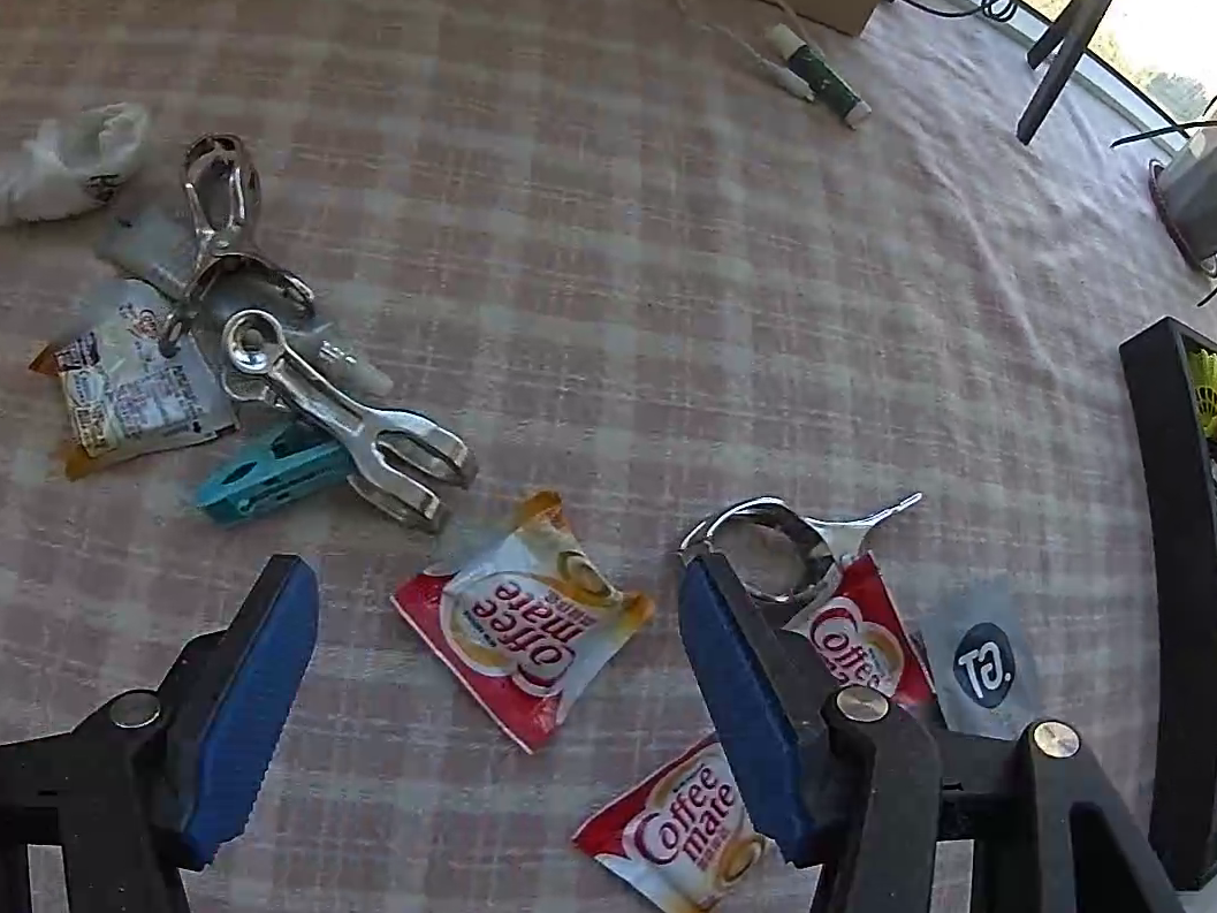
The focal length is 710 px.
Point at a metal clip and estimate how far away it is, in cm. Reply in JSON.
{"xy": [387, 442], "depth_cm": 19.6}
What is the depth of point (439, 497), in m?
0.20
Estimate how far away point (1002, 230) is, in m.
0.31
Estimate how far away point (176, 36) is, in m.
0.24
